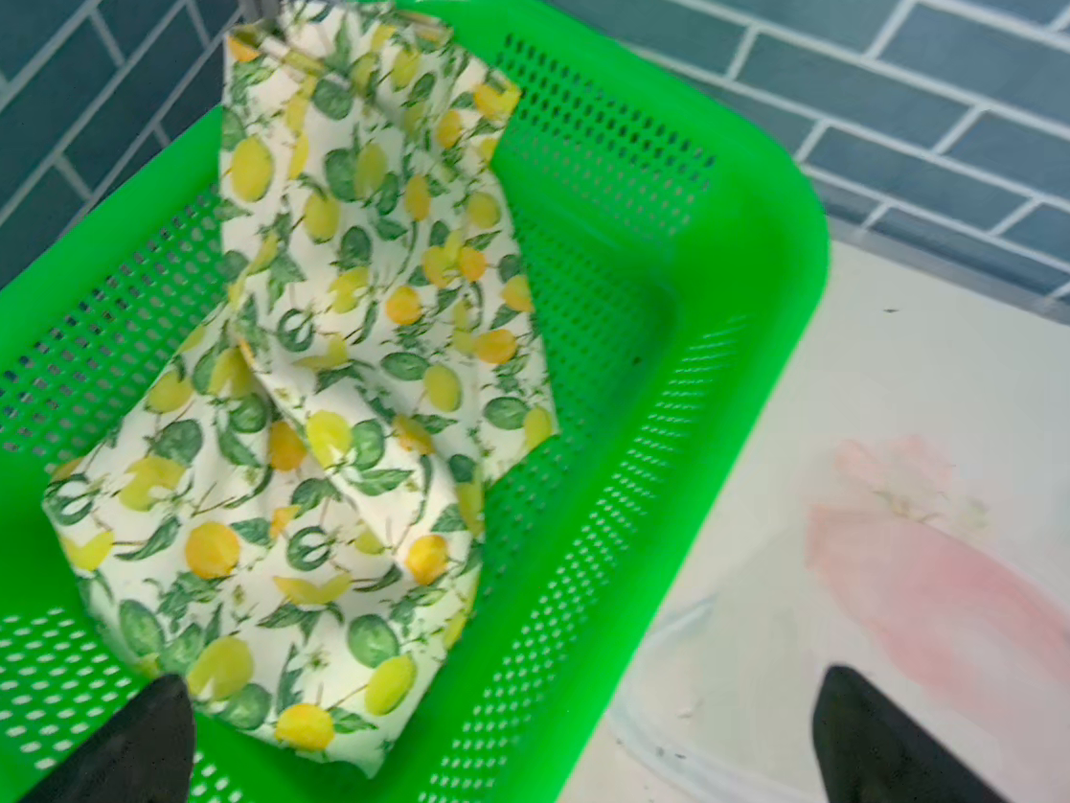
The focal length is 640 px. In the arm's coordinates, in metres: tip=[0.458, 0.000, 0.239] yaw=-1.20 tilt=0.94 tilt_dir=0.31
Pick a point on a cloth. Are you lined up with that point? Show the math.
Cloth: pixel (270, 521)
Where the gripper would land, going straight down: (450, 685)
Offset right in the image ≈ -0.082 m
Offset up in the image ≈ 0.061 m
Image right, in the arm's axes = (cos(yaw), sin(yaw)) = (cos(-1.20), sin(-1.20)) = (0.362, -0.932)
Image up, in the arm's axes = (-sin(yaw), cos(yaw)) = (0.932, 0.362)
Move = offset right × image right + offset up × image up = -0.082 × (0.362, -0.932) + 0.061 × (0.932, 0.362) = (0.027, 0.099) m
Goal = tip + move = (0.458, 0.000) + (0.027, 0.099) = (0.485, 0.099) m
Distance to move = √(0.027² + 0.099²) = 0.103 m
Lined up (within 0.02 m)? 0.103 ≥ 0.02, so no
